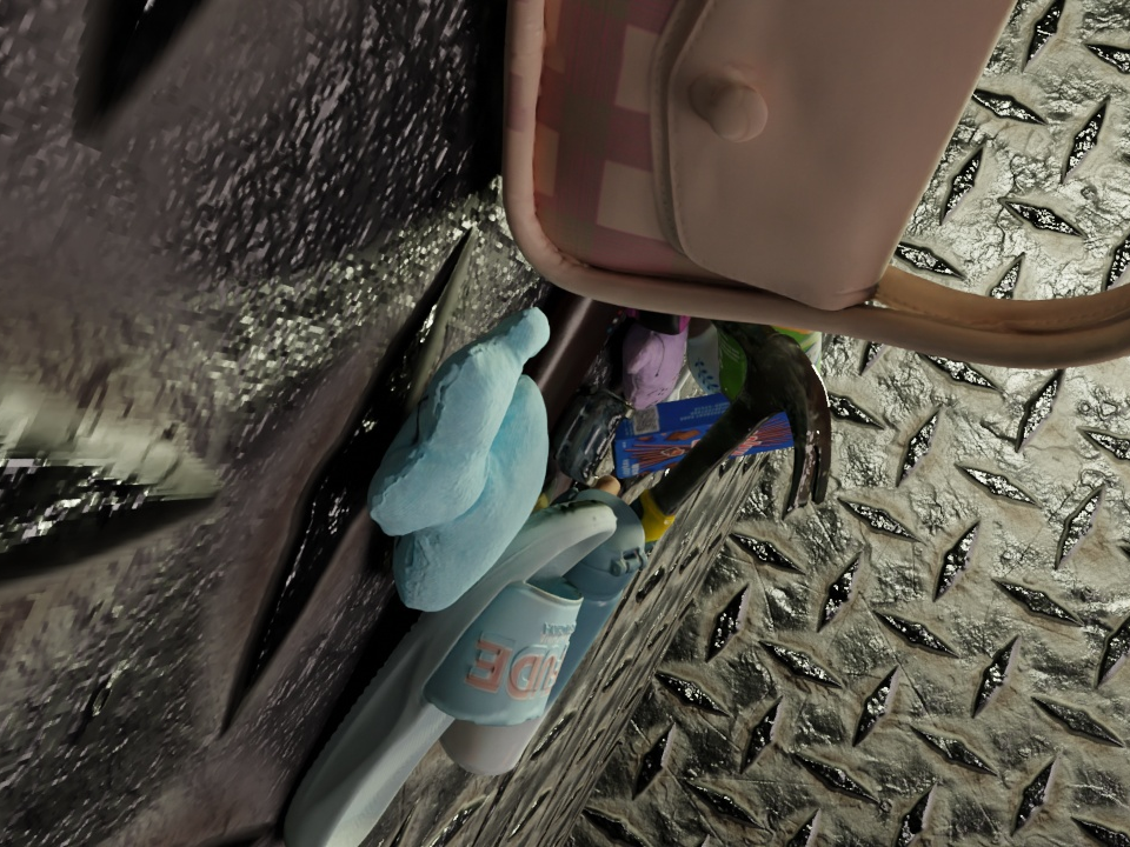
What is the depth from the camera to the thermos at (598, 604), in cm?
69.9
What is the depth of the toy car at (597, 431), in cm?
66.7
